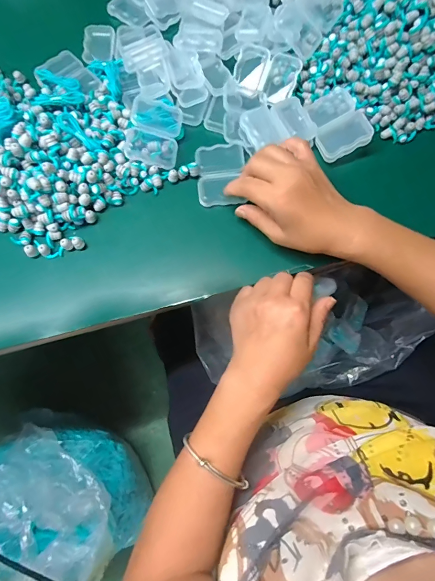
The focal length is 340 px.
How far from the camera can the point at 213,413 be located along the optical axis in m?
0.30

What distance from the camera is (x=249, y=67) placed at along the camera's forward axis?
1.403ft

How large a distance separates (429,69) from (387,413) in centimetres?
39.1

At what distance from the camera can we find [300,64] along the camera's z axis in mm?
400

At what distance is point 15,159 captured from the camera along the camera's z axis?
33.5 centimetres

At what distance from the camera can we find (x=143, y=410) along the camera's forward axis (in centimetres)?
100.1

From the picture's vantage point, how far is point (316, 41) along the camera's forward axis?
0.40 meters

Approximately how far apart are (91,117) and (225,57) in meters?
0.18

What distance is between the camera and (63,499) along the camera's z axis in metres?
0.71

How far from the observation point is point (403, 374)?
1.572ft

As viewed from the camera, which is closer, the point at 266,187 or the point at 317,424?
the point at 266,187

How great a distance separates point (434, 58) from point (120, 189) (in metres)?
0.38

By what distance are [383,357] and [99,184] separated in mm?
424

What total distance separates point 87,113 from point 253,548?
1.495ft

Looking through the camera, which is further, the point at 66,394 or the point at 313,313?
the point at 66,394

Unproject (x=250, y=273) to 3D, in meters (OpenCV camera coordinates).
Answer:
(0.035, -0.017, 0.358)

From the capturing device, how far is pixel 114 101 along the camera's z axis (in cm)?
38.8

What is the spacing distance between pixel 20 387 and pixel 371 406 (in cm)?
103.2

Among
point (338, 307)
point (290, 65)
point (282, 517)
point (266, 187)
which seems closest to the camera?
point (282, 517)

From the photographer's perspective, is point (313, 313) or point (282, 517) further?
point (313, 313)

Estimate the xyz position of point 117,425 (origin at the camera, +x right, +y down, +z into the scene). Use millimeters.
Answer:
(-313, 423, 1057)

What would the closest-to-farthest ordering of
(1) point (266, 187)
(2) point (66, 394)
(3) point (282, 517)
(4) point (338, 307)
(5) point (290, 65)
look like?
(3) point (282, 517) → (1) point (266, 187) → (5) point (290, 65) → (4) point (338, 307) → (2) point (66, 394)

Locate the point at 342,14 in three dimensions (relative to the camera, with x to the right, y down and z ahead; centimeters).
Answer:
(14.7, -32.3, 39.5)
